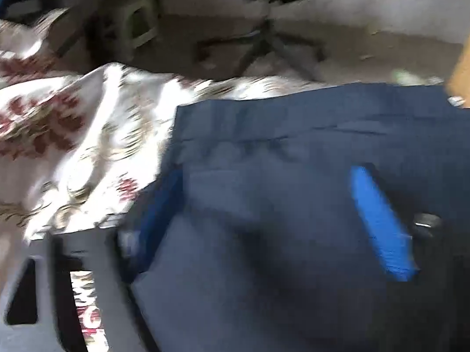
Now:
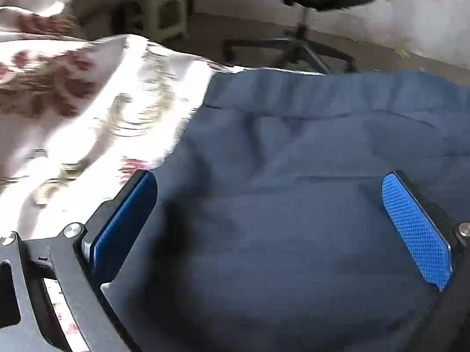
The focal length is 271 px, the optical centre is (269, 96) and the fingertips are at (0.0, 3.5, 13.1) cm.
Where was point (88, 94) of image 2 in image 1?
[80, 127]
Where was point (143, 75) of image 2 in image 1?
[123, 104]
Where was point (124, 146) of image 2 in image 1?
[118, 168]
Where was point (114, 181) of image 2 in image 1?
[116, 199]
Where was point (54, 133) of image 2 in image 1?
[58, 166]
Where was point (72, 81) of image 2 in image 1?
[64, 118]
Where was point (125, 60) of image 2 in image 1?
[106, 92]
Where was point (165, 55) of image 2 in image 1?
[139, 81]
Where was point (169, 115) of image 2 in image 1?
[151, 136]
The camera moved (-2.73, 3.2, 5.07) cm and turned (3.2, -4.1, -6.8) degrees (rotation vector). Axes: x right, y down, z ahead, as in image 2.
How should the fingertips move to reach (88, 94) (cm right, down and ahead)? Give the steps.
Match in image 1: (80, 127)
Lens distortion: too large to triangulate
Depth ≈ 26.4 cm
Right of the camera ≈ -21.2 cm
Down from the camera ≈ -0.2 cm
Offset = (right, down, depth) - fingertips = (-21.2, -0.2, 26.4) - (0.0, 3.5, 13.1) = (-21.2, -3.7, 13.3) cm
Between the fingers? no
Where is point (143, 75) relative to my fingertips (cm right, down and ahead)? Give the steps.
Match in image 1: (123, 104)
Lens distortion: large, but it has little effect on this depth
With the camera's turn undone = (123, 104) rotated by (-3.2, 4.1, 6.8) degrees = (146, 103)
Disparity in y = 103 - 75 = 28 px
Pixels from centre = 103 - 96 = 7 px
Depth = (focal length · move down - pixels from centre · move ahead) / disparity = (271 · 3.2 - 7 · 5.07) / 28 = (867.2 - 35.49) / 28 = 831.71 / 28 = 29.7 cm
Right of the camera ≈ -15.0 cm
Down from the camera ≈ -2.6 cm
Offset = (right, down, depth) - fingertips = (-15.0, -2.6, 29.7) - (0.0, 3.5, 13.1) = (-15.0, -6.1, 16.6) cm
Between the fingers? no
